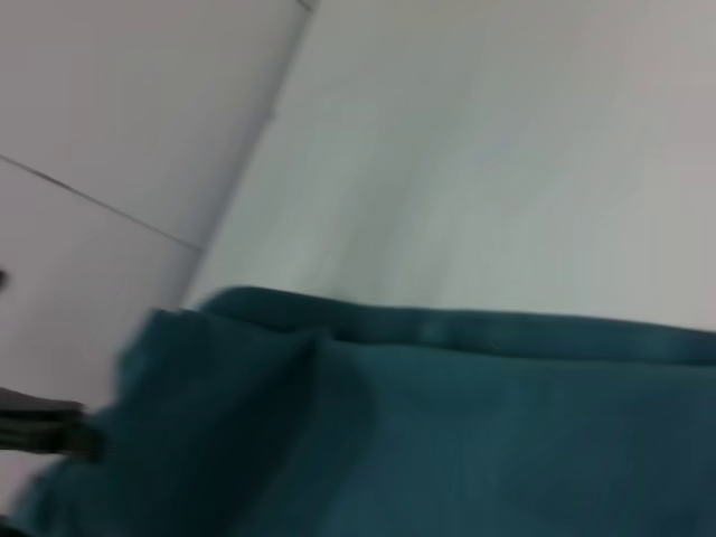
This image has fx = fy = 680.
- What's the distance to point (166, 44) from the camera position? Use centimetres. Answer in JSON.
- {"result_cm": 95.5}
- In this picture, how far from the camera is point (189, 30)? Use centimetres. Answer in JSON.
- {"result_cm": 96.8}
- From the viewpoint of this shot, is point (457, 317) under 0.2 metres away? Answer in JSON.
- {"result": false}
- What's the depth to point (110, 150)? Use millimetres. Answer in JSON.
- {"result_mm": 936}
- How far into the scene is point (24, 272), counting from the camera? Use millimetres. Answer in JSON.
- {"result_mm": 902}
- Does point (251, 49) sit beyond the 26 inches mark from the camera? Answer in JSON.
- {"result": true}
